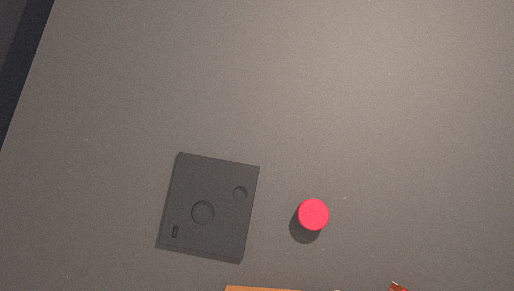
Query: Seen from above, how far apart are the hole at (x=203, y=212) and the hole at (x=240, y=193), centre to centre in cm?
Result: 5.9 cm
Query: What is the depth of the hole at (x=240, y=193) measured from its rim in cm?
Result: 0.6 cm
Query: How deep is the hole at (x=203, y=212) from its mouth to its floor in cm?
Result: 0.8 cm
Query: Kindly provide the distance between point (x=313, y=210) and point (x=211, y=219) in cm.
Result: 14.7 cm
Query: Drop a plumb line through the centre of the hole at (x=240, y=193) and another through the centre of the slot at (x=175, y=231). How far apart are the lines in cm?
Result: 10.6 cm
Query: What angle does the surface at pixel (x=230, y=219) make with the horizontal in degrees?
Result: 0 degrees
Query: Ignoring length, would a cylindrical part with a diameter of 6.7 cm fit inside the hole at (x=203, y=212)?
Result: No
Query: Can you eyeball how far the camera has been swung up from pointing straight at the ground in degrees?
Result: 10 degrees
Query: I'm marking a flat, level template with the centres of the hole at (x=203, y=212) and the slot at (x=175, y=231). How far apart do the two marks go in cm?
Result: 4.7 cm
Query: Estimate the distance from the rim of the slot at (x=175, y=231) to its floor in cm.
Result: 0.8 cm
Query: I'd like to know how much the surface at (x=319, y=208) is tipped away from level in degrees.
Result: 0 degrees
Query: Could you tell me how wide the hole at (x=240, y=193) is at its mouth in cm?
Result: 2.2 cm
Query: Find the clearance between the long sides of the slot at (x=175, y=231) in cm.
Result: 0.8 cm
